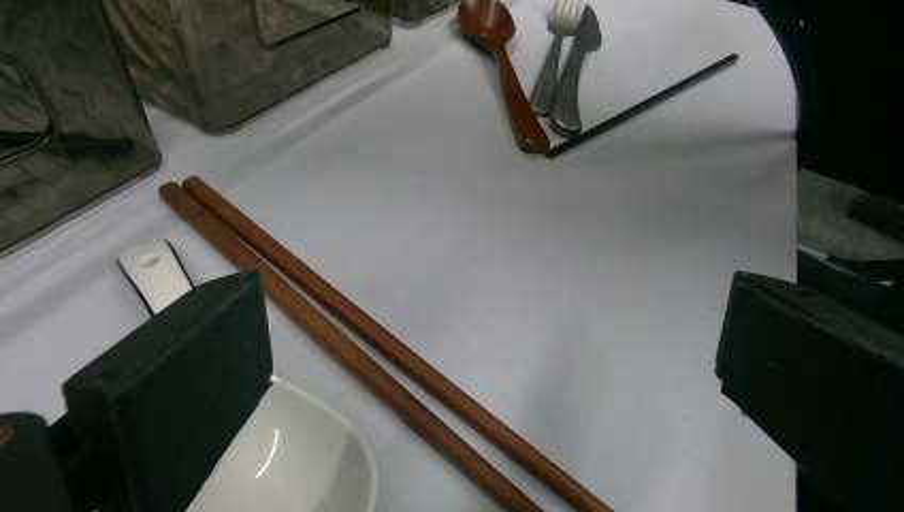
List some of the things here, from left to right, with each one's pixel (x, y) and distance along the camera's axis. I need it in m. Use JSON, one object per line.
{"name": "translucent gray plastic container", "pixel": [73, 124], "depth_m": 0.162}
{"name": "translucent gray plastic container", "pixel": [214, 65], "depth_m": 0.199}
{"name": "brown wooden chopstick", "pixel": [273, 252], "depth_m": 0.170}
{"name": "brown wooden chopstick", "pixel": [308, 316], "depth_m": 0.154}
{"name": "brown wooden spoon", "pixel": [489, 24], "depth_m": 0.316}
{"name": "silver fork", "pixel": [563, 20], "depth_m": 0.365}
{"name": "silver knife", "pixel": [563, 118], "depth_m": 0.260}
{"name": "thin black stick", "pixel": [730, 60], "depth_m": 0.363}

